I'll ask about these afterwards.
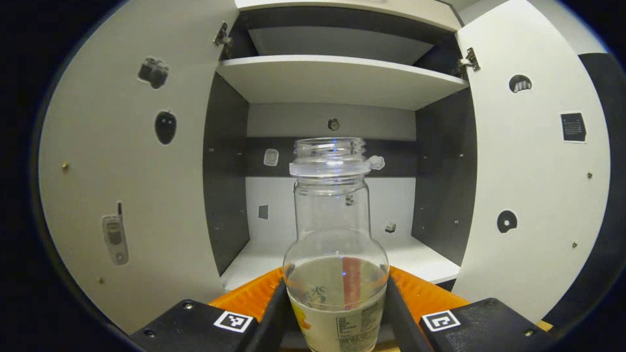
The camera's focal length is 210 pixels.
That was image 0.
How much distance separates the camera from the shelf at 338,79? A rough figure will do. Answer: Looks like 39 centimetres.
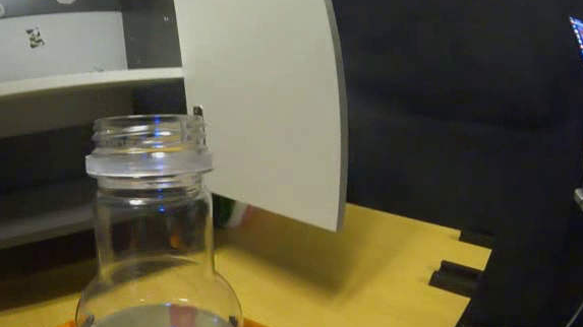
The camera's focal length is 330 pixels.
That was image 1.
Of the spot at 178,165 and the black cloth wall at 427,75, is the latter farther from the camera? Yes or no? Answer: Yes
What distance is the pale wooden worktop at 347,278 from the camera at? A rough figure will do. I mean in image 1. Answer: Roughly 44 centimetres.
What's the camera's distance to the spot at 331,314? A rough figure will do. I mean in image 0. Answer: Depth: 9 centimetres.
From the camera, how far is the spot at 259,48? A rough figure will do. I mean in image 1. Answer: Around 34 centimetres.
